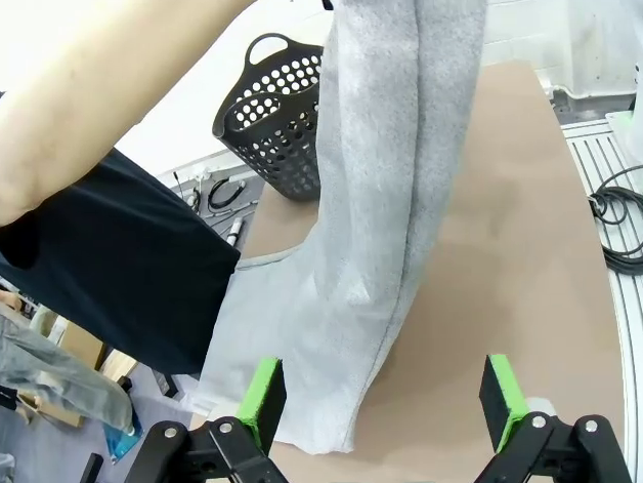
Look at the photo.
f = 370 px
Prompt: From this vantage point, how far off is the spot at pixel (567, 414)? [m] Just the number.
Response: 0.302

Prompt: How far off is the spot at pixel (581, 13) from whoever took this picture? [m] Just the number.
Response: 1.162

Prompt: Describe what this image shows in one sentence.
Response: A person in dark clothing stands by a brown tabletop with a grey piece of fabric hanging over it, a black perforated basket at the far end, and two black gripper jaws with green tips in the foreground.

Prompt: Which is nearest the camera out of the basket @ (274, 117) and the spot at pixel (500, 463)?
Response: spot at pixel (500, 463)

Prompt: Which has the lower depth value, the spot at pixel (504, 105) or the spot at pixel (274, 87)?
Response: spot at pixel (504, 105)

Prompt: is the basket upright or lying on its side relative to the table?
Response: It's standing upright on the table.

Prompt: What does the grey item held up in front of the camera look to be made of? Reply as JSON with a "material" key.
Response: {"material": "fabric"}

